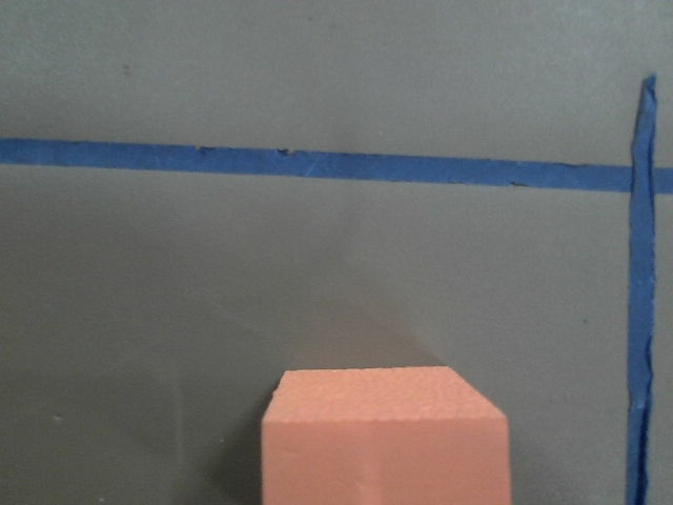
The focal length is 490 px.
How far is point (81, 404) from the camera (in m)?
0.177
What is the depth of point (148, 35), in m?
0.184
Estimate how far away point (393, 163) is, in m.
0.182
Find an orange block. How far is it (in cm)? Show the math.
Position in the image: (385, 438)
Endpoints: (261, 435), (508, 435)
Span in pixels = 508 - 261 = 247 px
True span ≈ 5.9 cm
Distance from the camera = focal length · true span / span in pixels = 490 · 5.9 / 247 = 11.7 cm
